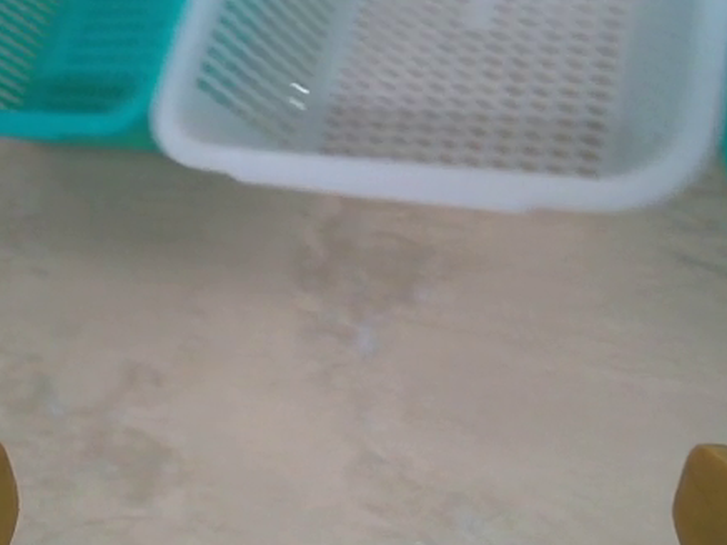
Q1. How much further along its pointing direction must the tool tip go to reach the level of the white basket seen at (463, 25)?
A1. 36.3 cm

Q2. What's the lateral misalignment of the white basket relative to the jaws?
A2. 7.4 cm right

